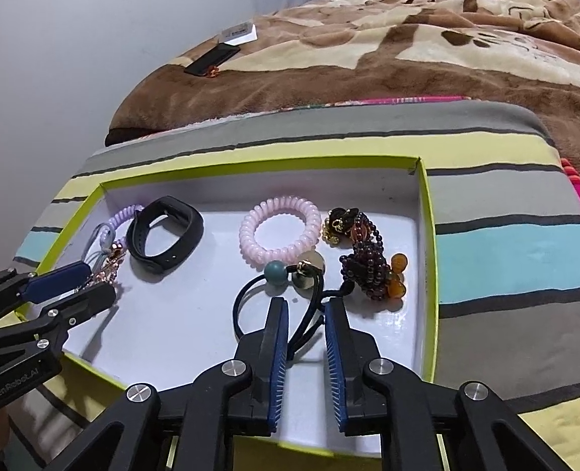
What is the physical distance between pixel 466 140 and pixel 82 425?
13.16 inches

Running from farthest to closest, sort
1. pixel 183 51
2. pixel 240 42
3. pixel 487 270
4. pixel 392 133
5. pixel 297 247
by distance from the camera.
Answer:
1. pixel 183 51
2. pixel 240 42
3. pixel 392 133
4. pixel 297 247
5. pixel 487 270

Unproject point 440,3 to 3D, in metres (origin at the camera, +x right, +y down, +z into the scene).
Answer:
(0.500, -0.789, 0.738)

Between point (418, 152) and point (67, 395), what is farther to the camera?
point (418, 152)

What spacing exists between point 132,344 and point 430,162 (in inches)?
9.14

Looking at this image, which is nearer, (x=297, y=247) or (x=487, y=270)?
(x=487, y=270)

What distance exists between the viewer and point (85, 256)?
0.787ft

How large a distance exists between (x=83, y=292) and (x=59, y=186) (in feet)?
4.80

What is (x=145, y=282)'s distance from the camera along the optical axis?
0.638ft

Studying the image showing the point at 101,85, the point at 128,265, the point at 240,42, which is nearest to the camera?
the point at 128,265

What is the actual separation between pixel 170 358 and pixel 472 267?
16.7cm

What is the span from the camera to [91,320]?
185mm

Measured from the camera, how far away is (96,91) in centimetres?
116.5

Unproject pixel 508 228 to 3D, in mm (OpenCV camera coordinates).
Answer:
(123, -3, 144)

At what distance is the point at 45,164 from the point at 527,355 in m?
1.65

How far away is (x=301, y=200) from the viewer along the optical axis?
0.20m

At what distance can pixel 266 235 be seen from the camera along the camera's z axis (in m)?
0.19

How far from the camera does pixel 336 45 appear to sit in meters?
0.62

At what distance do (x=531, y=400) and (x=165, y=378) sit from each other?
0.18 m

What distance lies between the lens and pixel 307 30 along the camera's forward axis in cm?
74.7

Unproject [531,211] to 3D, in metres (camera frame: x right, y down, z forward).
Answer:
(0.146, -0.014, 0.146)

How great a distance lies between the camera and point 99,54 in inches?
42.66
